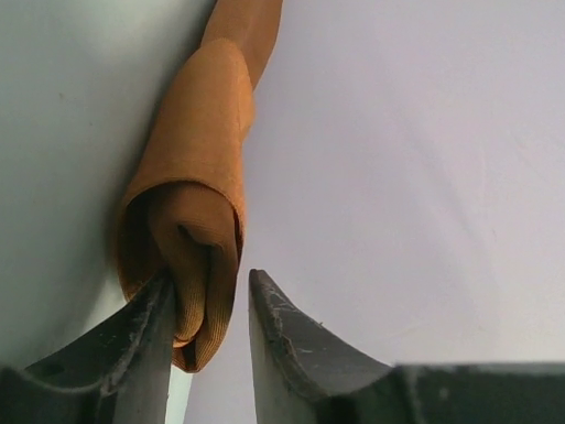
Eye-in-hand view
> Distance of the surface at <302, 139> from the lens?
19.9 inches
> nearer the camera? the surface at <132, 240> or the surface at <220, 360>
the surface at <132, 240>
> I want to know how far the surface at <534, 162> is from the camera.
20.2 inches
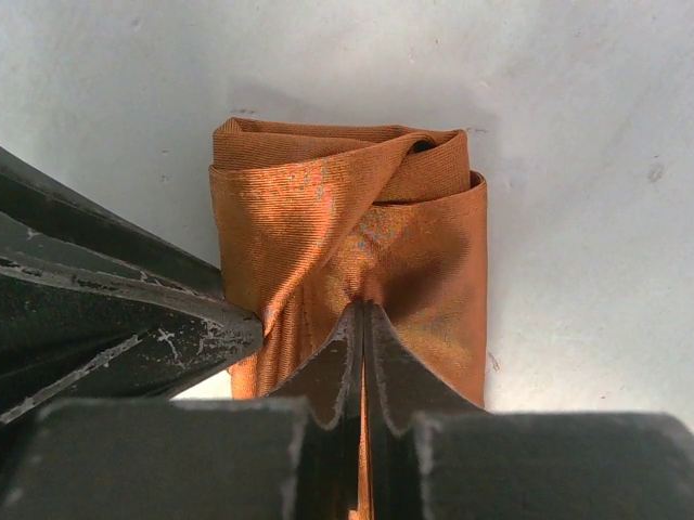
> Distance of the surface at <690, 181> from the lens?
5.3 inches
> nearer the camera? the surface at <220, 378> or the surface at <48, 339>
the surface at <48, 339>
> I want to know how far the surface at <643, 254> is from the camera.
5.6 inches
